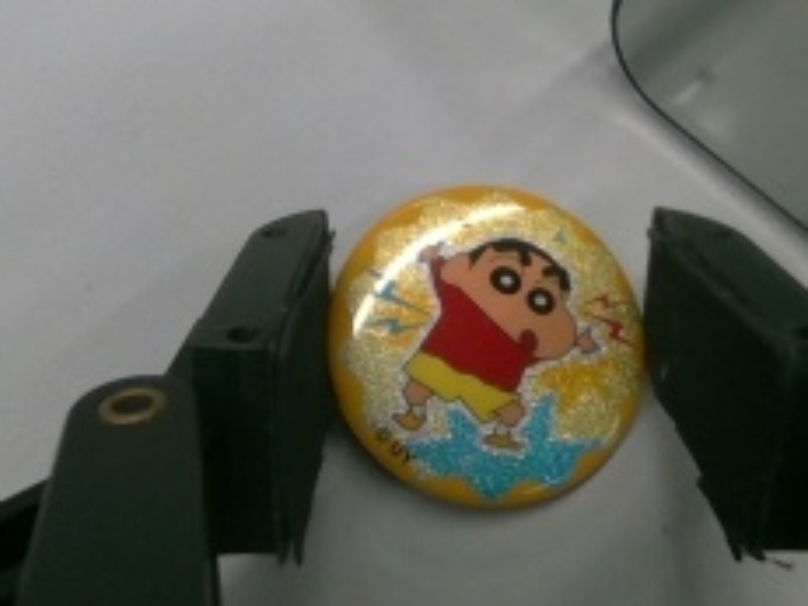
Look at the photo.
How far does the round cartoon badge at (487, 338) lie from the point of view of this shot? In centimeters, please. 8.8 cm.
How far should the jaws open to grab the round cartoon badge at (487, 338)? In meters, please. 0.037 m.
